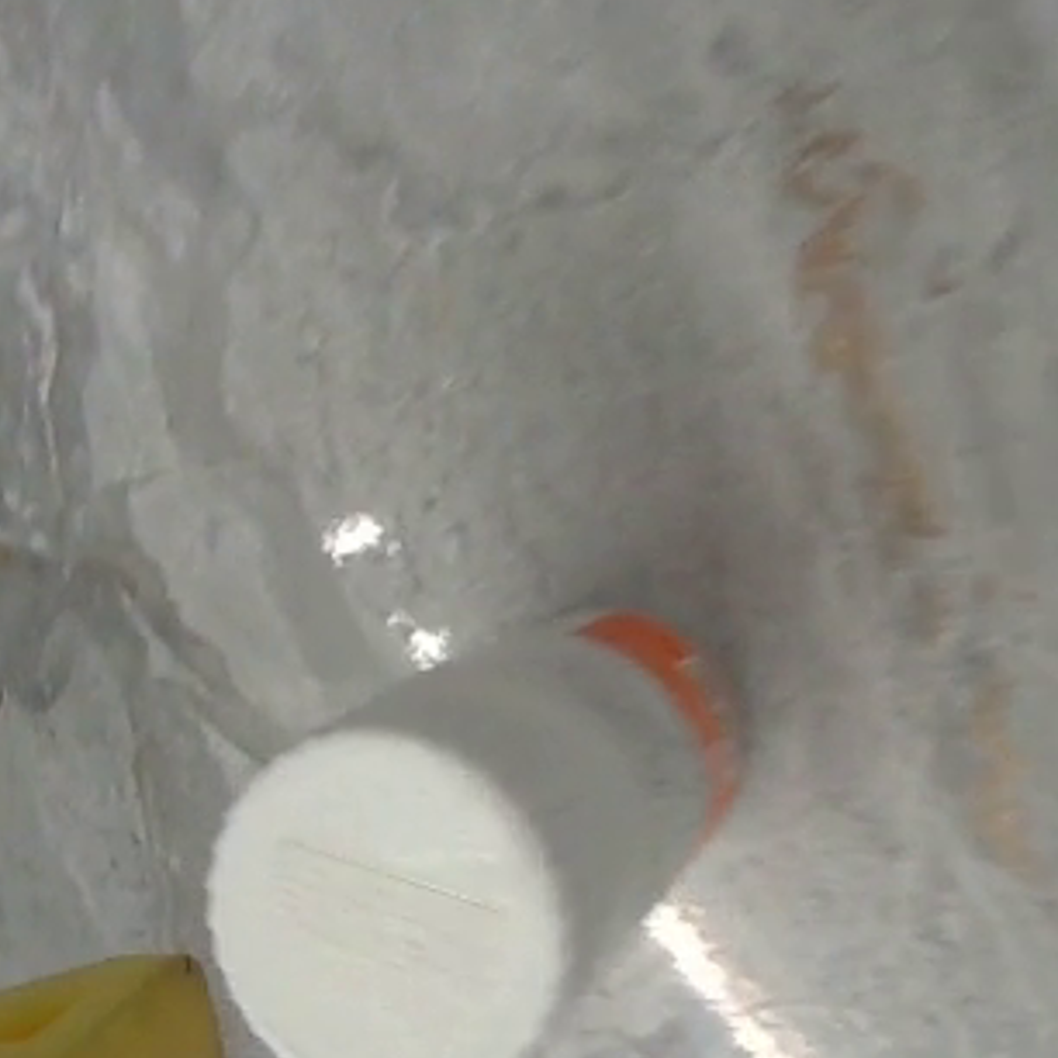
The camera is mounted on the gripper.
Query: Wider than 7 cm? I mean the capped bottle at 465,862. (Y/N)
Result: N.
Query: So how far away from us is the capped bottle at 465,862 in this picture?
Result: The depth is 5 in.
